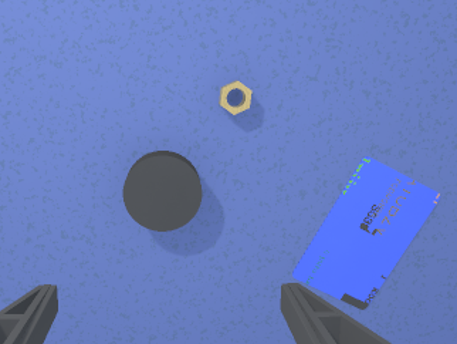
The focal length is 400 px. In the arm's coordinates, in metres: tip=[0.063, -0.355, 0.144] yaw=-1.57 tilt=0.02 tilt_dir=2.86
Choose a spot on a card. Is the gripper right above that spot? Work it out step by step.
Card: at (365, 233)
Going straight down, the gripper lands at: (170, 211)
Gap right in the picture ≈ 0.118 m
Gap up in the picture ≈ -0.020 m
Picture right, in the arm's axes = (cos(yaw), sin(yaw)) = (cos(-1.57), sin(-1.57)) = (0.001, -1.000)
Picture up, in the arm's axes = (-sin(yaw), cos(yaw)) = (1.000, 0.001)
Move = gap right * picture right + gap up * picture up = 0.118 * (0.001, -1.000) + (-0.020) * (1.000, 0.001) = (-0.020, -0.118) m
New position = tip + move = (0.063, -0.355) + (-0.020, -0.118) = (0.043, -0.473) m
Length of the move = sqrt((-0.020)^2 + (-0.118)^2) = 0.120 m
Lined up (within 0.02 m)? 0.120 >= 0.02, so no
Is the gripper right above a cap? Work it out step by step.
Cap: at (162, 191)
Going straight down, the gripper lands at: (170, 211)
Gap right in the picture ≈ -0.004 m
Gap up in the picture ≈ 0.012 m
Picture right, in the arm's axes = (cos(yaw), sin(yaw)) = (cos(-1.57), sin(-1.57)) = (0.001, -1.000)
Picture up, in the arm's axes = (-sin(yaw), cos(yaw)) = (1.000, 0.001)
Move = gap right * picture right + gap up * picture up = -0.004 * (0.001, -1.000) + 0.012 * (1.000, 0.001) = (0.012, 0.004) m
New position = tip + move = (0.063, -0.355) + (0.012, 0.004) = (0.075, -0.351) m
Length of the move = sqrt(0.012^2 + 0.004^2) = 0.013 m
Lined up (within 0.02 m)? 0.013 < 0.02, so yes
